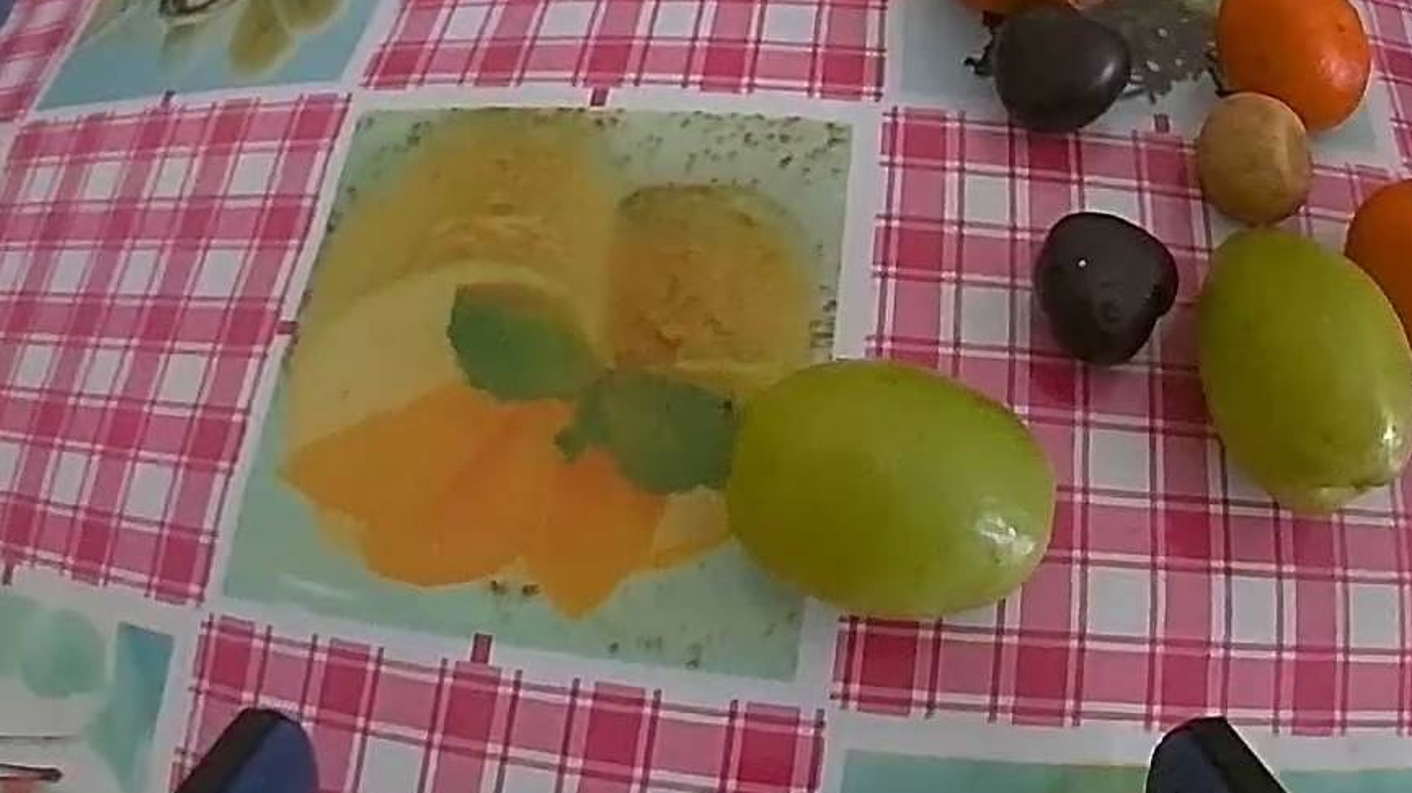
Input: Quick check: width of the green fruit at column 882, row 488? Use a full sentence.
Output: A gripper closing on the green fruit at column 882, row 488 needs an opening of about 4.9cm.
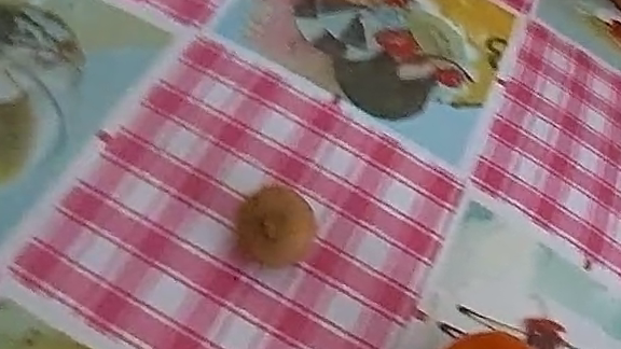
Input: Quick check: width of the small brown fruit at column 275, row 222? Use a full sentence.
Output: A gripper closing on the small brown fruit at column 275, row 222 needs an opening of about 2.4cm.
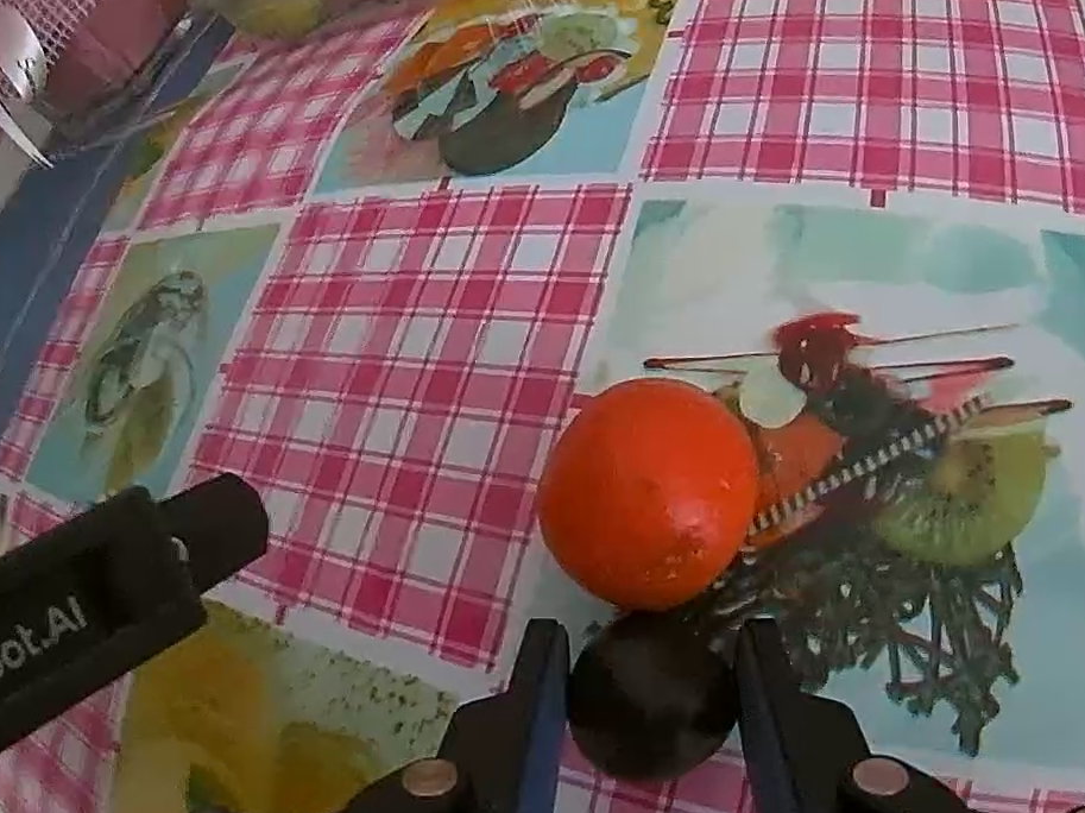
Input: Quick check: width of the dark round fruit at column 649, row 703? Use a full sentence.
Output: A gripper closing on the dark round fruit at column 649, row 703 needs an opening of about 2.7cm.
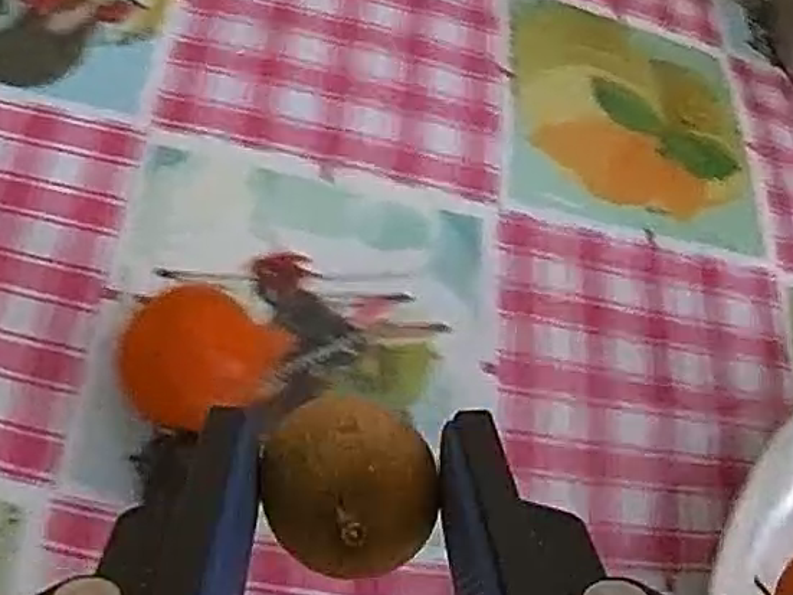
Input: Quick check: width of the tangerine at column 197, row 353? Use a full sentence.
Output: A gripper closing on the tangerine at column 197, row 353 needs an opening of about 3.7cm.
